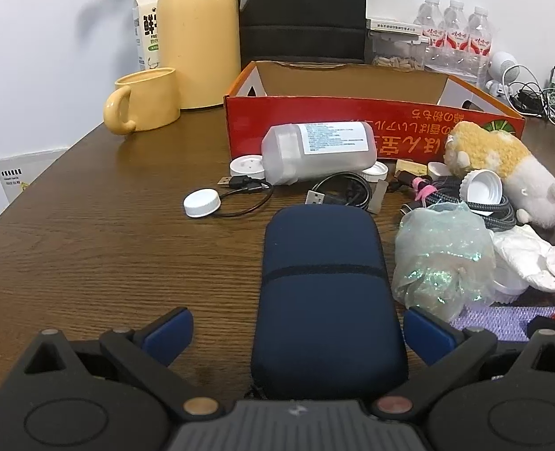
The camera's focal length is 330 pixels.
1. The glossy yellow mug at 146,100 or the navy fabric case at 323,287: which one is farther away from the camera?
the glossy yellow mug
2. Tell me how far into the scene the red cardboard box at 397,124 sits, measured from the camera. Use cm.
29.8 cm
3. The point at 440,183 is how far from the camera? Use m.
0.268 m
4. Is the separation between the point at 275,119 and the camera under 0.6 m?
yes
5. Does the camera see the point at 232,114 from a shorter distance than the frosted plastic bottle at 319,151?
no
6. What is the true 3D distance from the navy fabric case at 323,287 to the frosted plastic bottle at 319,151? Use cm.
11.8 cm
